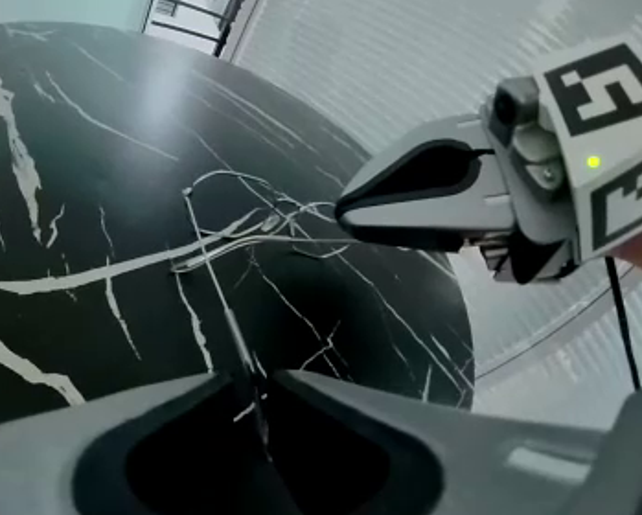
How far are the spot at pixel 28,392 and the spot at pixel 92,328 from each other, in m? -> ~0.038 metres
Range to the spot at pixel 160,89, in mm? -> Approximately 267 millimetres.
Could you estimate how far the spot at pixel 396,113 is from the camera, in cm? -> I'd estimate 56.9 centimetres.
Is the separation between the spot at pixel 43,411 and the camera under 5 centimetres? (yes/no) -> no
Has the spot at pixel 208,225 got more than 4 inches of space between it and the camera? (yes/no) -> yes
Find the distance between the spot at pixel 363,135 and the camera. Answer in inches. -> Roughly 24.4 inches.
